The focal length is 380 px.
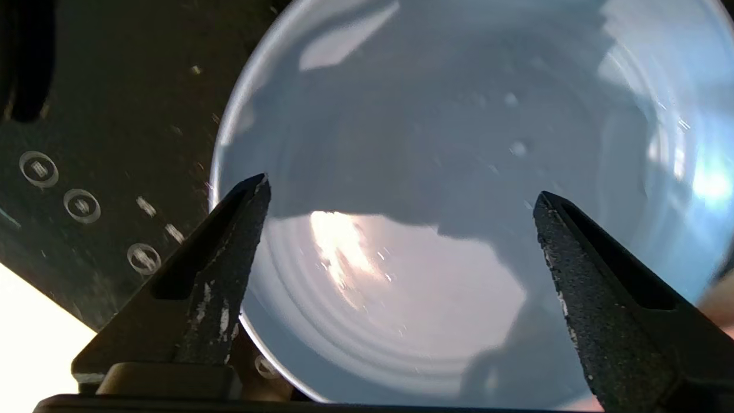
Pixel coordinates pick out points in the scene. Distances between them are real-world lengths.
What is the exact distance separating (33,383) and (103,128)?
0.128 metres

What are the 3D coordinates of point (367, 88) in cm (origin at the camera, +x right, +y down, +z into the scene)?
(0.0, -4.4, 14.5)

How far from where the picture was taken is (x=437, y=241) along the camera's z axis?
16.9cm

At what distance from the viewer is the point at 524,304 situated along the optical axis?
0.584 ft

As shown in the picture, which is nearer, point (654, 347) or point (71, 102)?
point (654, 347)

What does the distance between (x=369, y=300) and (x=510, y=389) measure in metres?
0.081

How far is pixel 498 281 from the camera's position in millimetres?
175

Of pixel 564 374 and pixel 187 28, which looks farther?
pixel 564 374

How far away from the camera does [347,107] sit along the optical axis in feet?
0.480

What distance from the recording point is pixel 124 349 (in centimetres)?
6.4

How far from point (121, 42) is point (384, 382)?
0.569ft

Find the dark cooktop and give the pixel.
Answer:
[106,109]

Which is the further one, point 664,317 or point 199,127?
point 199,127

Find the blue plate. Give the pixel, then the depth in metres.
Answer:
(460, 169), 0.160 metres

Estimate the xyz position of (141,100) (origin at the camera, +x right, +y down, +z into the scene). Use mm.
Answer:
(-81, -38, 137)

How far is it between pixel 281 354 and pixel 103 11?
141mm

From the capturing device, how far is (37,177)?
0.462 feet

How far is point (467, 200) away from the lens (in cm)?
16.4

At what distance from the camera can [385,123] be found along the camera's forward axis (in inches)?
5.96
